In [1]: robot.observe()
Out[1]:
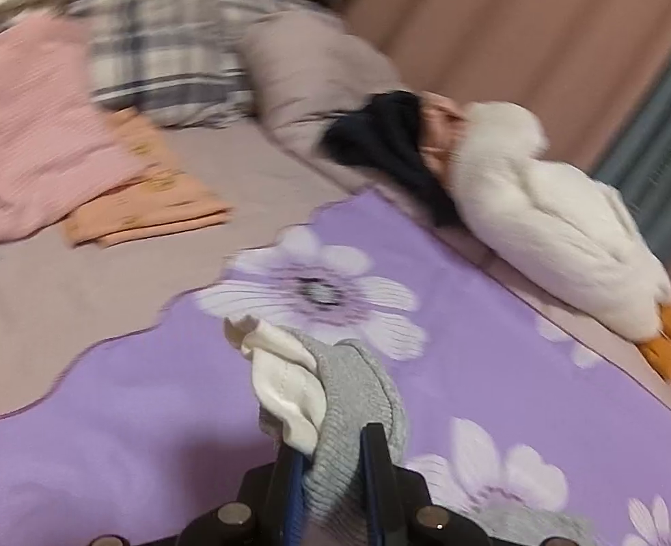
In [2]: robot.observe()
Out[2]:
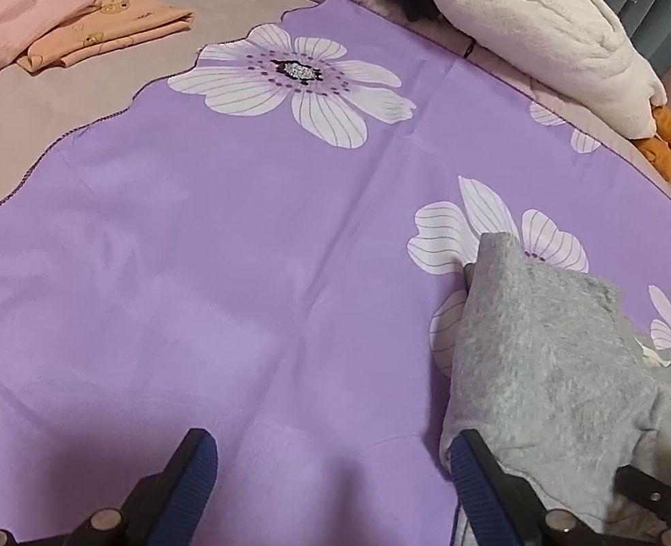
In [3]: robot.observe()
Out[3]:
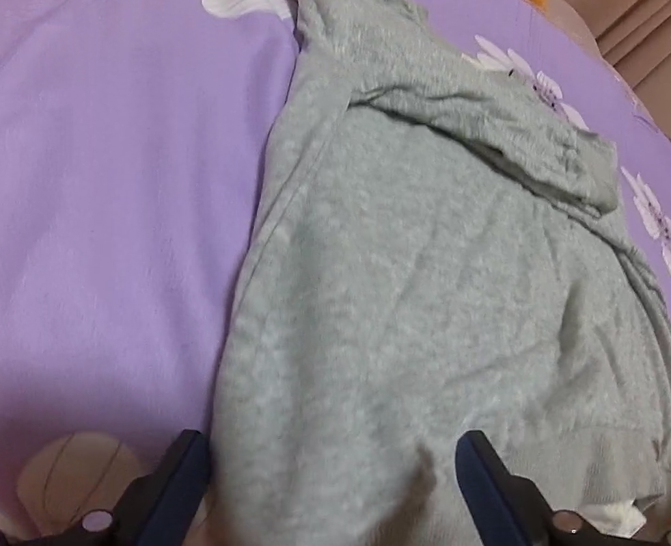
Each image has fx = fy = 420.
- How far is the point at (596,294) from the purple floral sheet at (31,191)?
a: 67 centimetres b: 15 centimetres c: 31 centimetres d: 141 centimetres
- c
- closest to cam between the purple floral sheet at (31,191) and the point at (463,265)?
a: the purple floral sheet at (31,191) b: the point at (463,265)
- a
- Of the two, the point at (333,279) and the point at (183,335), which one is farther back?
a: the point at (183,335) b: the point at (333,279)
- b
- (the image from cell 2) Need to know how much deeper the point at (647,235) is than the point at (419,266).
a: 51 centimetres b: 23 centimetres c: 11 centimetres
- b
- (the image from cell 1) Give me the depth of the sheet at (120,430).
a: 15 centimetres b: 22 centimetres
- b
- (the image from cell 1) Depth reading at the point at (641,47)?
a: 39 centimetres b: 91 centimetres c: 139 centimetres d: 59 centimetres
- b
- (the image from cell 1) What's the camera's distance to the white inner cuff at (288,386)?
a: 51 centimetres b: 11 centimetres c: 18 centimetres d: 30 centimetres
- b
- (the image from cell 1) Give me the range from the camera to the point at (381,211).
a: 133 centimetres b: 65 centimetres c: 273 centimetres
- b
